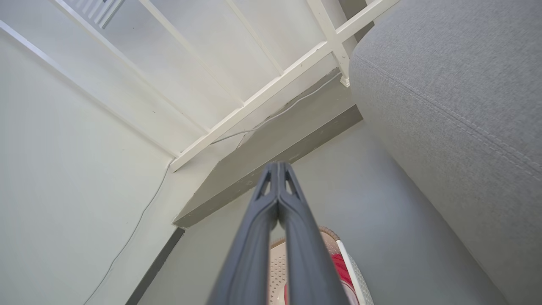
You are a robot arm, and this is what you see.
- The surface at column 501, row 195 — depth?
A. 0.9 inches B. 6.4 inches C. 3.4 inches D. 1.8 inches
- B
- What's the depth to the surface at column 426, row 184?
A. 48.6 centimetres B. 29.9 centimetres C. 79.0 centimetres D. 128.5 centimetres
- B
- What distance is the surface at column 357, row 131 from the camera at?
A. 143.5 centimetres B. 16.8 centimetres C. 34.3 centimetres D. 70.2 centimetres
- D
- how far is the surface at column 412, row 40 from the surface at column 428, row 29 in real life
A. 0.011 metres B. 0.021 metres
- B
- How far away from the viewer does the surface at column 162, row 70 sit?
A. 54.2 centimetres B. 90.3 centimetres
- B
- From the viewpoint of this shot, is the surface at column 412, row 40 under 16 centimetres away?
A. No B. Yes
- A
